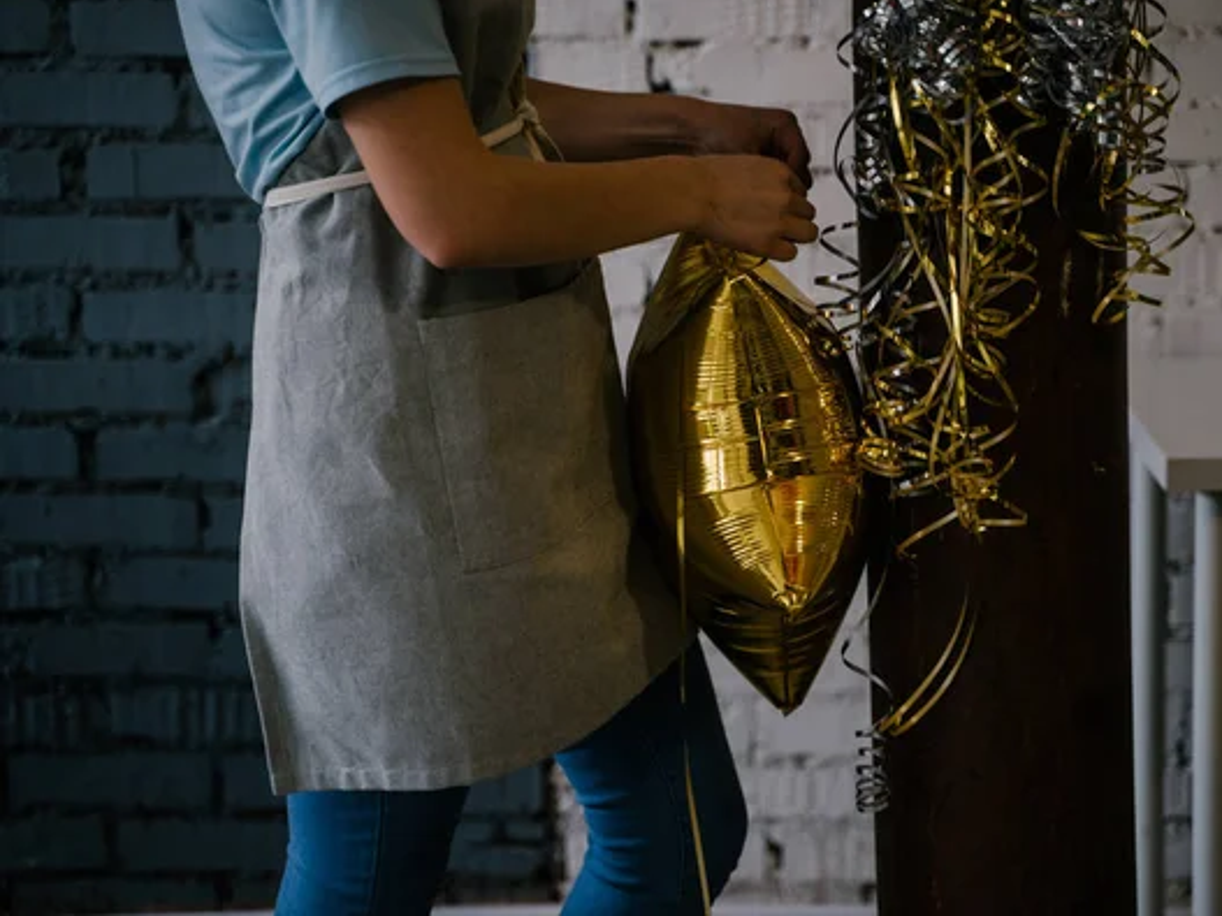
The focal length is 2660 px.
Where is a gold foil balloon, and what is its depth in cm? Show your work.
Position in the image: (750, 460)
Endpoints: (703, 242), (791, 710)
Span in the image = √((791 − 703)² + (710 − 242)²) = 476 px
True span ≈ 42.0 cm
Depth = focal length × true span ÷ span in the image = 2660 × 42.0 ÷ 476 = 234.7 cm
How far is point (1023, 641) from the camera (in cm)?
228.0
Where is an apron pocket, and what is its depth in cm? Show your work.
Position in the image: (525, 420)
Endpoints: (506, 564), (543, 295)
Span in the image = √((543 − 506)² + (564 − 295)²) = 272 px
True span ≈ 24.0 cm
Depth = focal length × true span ÷ span in the image = 2660 × 24.0 ÷ 272 = 234.7 cm
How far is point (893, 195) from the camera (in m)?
2.24
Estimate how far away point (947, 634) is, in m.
2.29
